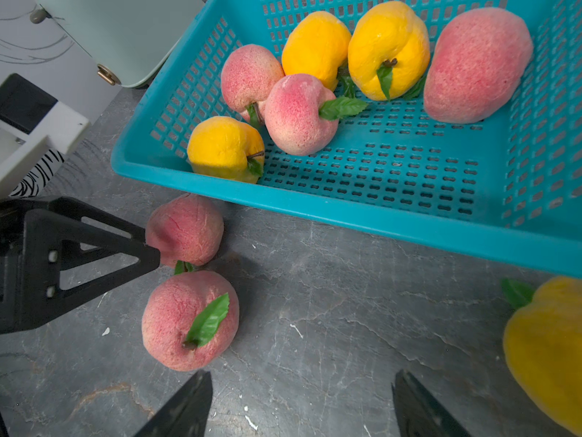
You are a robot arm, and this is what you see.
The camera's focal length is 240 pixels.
1. Measured only along the gripper's pointing direction, how far away from the fingertips is the pink peach at (301, 132)? No need to be exact. Reply in plain English.
Close to 18 centimetres.
2. Is moving up or moving down in the wrist cam view what aims the gripper at the pink peach at (301, 132)? Reply in plain English.
Up, as the camera sees it.
3. L/R offset to the teal basket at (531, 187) from the tips? No need to be exact. Reply in plain English.
From here, 15 centimetres to the right.
4. wrist cam says up or down from the gripper's centerline for the teal basket? Reply in plain English.
Up, in the camera frame.
